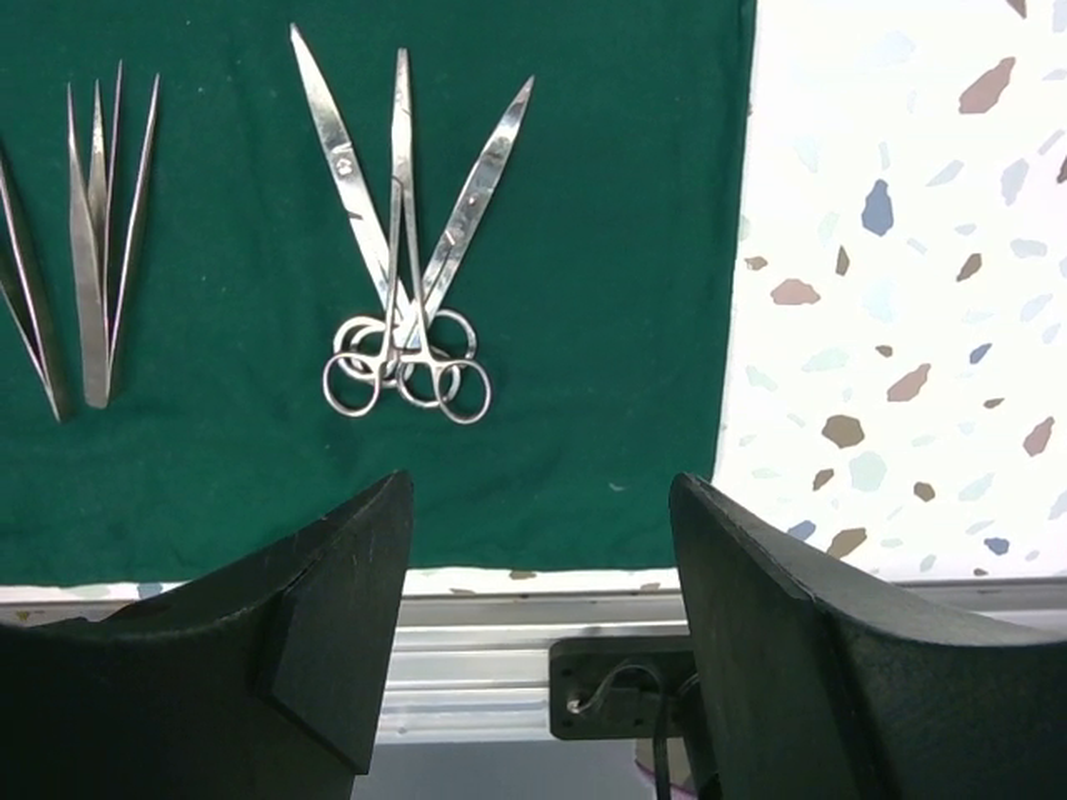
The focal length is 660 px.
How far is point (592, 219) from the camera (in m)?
0.255
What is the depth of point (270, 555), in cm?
9.5
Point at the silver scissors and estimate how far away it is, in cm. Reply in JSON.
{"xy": [409, 320], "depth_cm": 26.8}
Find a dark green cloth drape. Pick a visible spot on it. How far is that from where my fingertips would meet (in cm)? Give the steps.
Where the fingertips would meet: at (540, 489), depth ≈ 14.9 cm
Dark green cloth drape: at (591, 287), depth ≈ 26.6 cm
Forward = object depth - fingertip depth = 26.6 - 14.9 = 11.7 cm
Right of the fingertips ≈ 1.9 cm
Down from the fingertips ≈ -6.8 cm
Straight-line distance = sqrt(forward^2 + right^2 + down^2) = sqrt(11.7^2 + 1.9^2 + (-6.8)^2) = 13.7 cm
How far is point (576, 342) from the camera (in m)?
0.276
